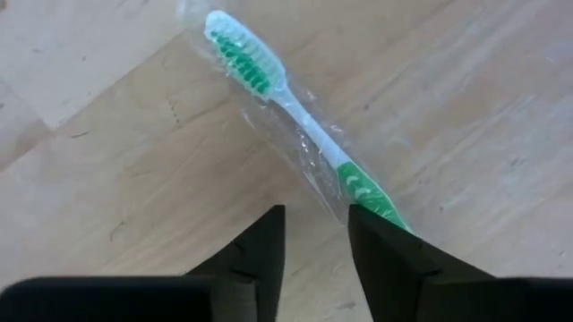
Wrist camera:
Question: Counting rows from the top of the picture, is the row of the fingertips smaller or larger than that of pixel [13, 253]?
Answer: The row number is smaller for the fingertips.

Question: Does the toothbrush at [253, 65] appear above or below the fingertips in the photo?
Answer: The toothbrush at [253, 65] appears above the fingertips in the photo.

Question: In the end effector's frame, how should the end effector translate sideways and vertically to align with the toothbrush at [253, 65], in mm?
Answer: Move 22 mm left and 53 mm up.

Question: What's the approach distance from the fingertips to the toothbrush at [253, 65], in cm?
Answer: Looks like 0.5 cm.

